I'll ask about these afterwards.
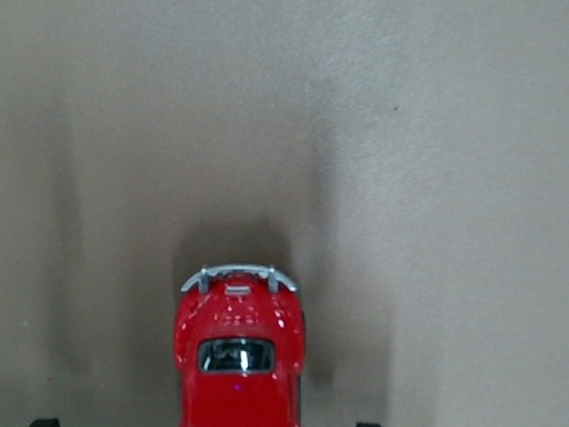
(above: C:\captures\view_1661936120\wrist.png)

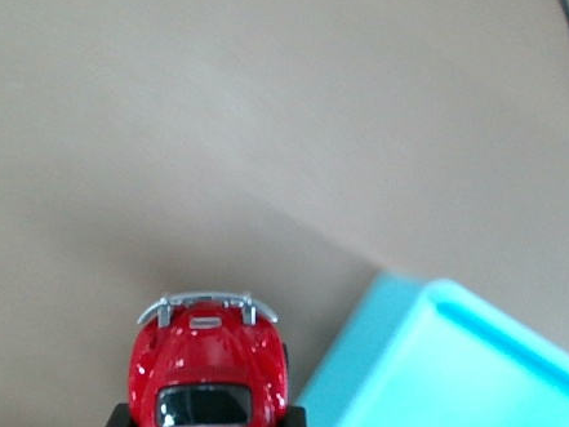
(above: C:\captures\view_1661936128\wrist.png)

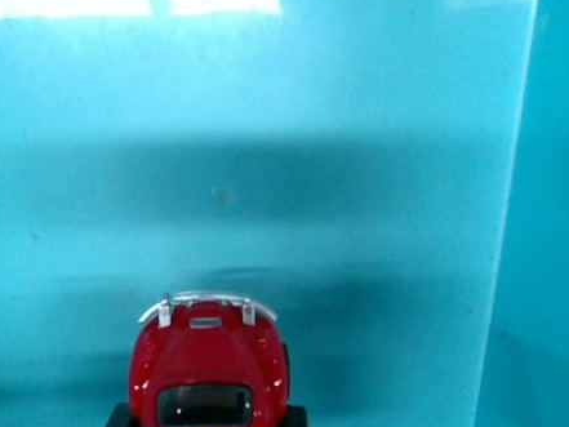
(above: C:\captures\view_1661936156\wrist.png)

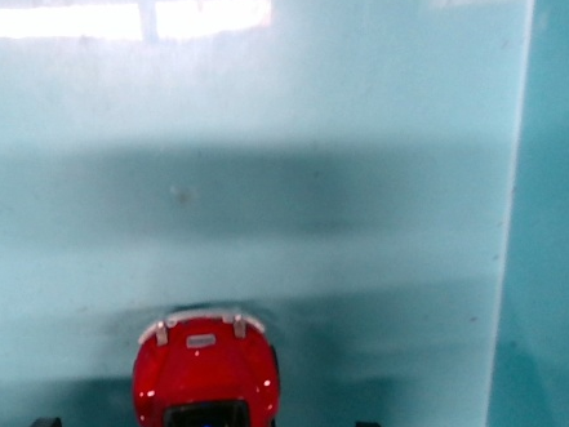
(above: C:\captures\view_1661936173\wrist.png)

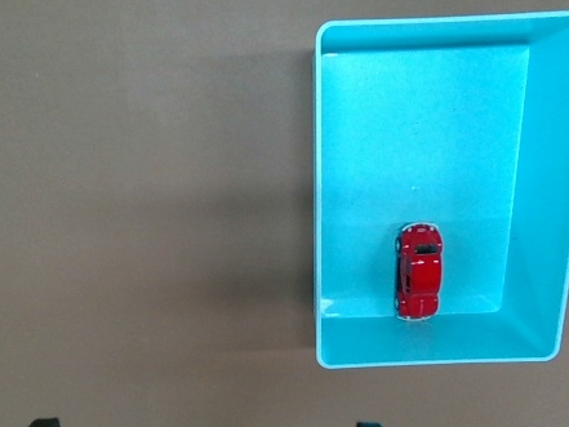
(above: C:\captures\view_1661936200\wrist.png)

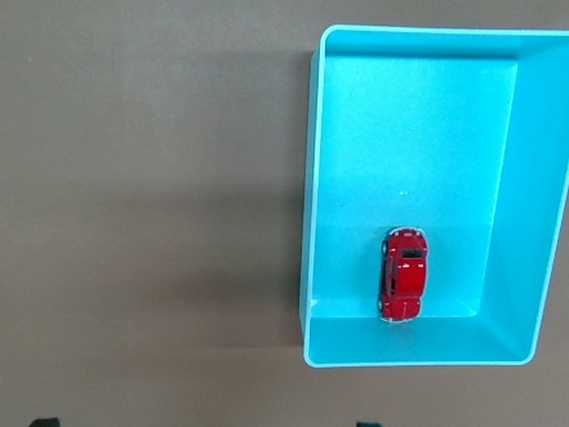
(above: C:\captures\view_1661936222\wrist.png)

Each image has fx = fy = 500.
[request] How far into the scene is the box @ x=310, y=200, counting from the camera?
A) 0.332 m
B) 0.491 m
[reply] B
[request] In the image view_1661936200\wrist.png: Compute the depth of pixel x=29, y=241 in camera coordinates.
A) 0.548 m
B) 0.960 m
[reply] A
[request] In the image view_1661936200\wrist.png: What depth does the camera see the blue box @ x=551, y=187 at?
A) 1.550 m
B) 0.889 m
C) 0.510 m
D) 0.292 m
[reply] C
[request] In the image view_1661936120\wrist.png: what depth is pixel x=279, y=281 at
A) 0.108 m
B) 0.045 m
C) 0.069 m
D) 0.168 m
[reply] D
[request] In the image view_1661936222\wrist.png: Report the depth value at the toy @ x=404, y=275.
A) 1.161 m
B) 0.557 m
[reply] B
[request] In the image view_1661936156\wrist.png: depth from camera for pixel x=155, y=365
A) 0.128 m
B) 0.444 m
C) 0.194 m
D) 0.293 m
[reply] A
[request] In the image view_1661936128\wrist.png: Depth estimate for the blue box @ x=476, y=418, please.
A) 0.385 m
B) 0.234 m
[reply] A
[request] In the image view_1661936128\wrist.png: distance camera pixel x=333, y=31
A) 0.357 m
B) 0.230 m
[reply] A
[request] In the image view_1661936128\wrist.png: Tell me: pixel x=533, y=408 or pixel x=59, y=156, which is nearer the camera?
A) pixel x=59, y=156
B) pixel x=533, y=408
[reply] A
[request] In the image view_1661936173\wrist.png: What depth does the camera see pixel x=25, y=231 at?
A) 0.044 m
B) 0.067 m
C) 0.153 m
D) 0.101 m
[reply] C
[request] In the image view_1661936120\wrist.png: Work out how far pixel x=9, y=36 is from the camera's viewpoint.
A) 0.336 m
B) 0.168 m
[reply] B
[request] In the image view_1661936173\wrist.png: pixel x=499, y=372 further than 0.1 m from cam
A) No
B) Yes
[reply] B
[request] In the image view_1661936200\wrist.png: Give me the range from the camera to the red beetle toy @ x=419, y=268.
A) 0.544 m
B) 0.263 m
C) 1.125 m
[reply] A
